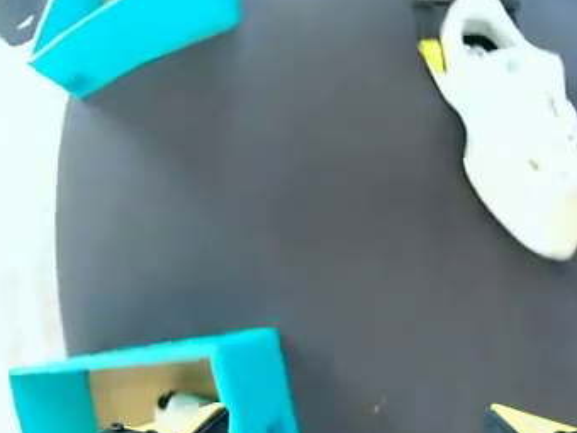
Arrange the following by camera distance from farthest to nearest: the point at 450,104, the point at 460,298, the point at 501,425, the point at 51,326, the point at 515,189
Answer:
the point at 51,326 → the point at 450,104 → the point at 460,298 → the point at 515,189 → the point at 501,425

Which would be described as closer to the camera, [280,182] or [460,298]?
[460,298]

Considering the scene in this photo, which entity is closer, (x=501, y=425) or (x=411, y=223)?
(x=501, y=425)

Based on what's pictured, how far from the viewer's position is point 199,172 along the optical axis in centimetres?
42.6

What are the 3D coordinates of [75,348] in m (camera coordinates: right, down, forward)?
(-0.316, 0.169, 0.425)

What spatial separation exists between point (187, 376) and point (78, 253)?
24.2cm

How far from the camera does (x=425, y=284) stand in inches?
13.27

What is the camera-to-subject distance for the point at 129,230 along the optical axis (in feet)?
1.428

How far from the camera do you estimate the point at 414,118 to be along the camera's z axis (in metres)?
0.378

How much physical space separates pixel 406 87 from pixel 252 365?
341 mm

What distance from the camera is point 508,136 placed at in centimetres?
27.4

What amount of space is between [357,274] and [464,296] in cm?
11.3

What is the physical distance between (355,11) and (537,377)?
51.0 cm

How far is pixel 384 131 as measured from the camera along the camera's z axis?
0.383m

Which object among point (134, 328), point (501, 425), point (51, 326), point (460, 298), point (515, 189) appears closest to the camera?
point (501, 425)

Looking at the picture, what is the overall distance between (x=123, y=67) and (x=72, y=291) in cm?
33.6

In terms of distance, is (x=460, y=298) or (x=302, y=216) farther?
(x=302, y=216)

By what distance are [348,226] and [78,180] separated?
408 mm

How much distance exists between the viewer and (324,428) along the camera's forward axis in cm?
32.8

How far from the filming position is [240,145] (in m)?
0.420

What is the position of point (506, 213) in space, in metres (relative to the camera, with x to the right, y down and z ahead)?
(0.209, -0.010, 0.303)

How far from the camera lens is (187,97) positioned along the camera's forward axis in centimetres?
45.8

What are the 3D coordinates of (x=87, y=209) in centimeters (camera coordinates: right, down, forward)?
(-29.3, -2.1, 46.4)
